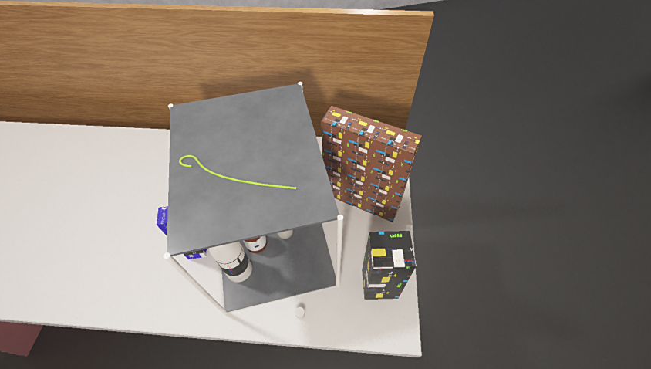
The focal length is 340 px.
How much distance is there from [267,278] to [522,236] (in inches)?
57.82

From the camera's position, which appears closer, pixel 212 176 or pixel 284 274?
pixel 212 176

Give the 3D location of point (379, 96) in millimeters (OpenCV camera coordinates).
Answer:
(162, -262, 1021)

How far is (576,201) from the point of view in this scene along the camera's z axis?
1.837 m

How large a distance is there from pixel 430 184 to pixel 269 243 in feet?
4.284

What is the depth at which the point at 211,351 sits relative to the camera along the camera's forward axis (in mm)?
1453

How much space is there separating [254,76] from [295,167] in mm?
533

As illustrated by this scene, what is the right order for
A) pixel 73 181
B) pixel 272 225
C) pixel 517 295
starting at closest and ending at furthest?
1. pixel 272 225
2. pixel 73 181
3. pixel 517 295

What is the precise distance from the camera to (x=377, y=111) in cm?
107.0

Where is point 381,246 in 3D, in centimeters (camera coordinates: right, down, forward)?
(10.1, 11.3, 62.2)

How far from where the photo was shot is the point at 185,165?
1.890 feet

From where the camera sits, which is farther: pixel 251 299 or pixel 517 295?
pixel 517 295

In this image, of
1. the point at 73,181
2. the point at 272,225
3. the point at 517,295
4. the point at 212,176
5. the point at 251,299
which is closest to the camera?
the point at 272,225

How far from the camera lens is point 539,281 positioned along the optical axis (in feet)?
5.247

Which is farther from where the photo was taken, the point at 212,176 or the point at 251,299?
the point at 251,299

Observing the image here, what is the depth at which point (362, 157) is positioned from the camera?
723 mm

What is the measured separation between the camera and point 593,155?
201.2 centimetres

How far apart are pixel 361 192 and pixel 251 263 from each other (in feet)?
1.025

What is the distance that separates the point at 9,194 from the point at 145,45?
55.7 cm

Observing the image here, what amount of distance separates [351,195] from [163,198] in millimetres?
509

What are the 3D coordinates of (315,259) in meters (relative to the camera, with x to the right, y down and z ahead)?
(-0.023, 0.179, 0.815)

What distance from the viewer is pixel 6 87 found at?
3.649 feet

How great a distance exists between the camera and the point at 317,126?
1.145m
